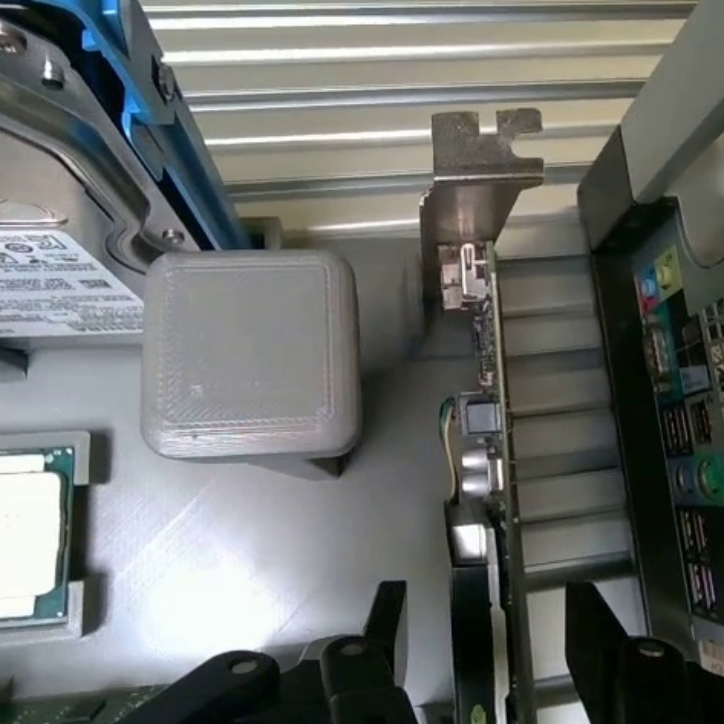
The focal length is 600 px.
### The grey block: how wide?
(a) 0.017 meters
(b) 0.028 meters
b

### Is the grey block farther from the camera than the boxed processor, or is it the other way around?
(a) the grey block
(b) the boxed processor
b

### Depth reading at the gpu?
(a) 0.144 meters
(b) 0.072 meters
a

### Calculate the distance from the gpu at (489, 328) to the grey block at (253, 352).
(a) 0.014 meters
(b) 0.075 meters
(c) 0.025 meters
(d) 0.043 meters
b

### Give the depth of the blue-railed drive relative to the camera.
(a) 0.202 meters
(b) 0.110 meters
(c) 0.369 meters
b

